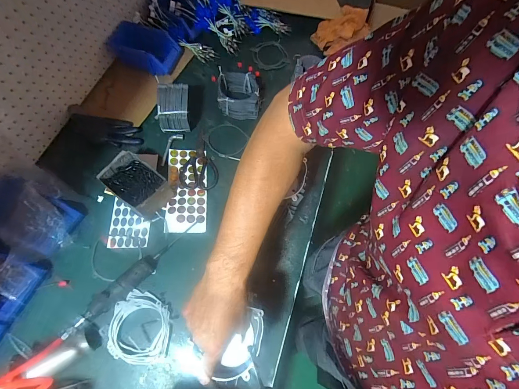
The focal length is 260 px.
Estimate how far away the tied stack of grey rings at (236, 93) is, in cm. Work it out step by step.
Opposite edges: (238, 72), (238, 120)
Physical size ≈ 14.9 cm
Size in pixels = 120 - 72 = 48 px
Distance = focal length × physical size / size in pixels = 260 × 14.9 / 48 = 80.7 cm
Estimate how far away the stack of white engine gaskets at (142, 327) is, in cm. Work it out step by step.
Opposite edges: (139, 289), (139, 365)
Physical size ≈ 16.9 cm
Size in pixels = 365 - 289 = 76 px
Distance = focal length × physical size / size in pixels = 260 × 16.9 / 76 = 57.8 cm
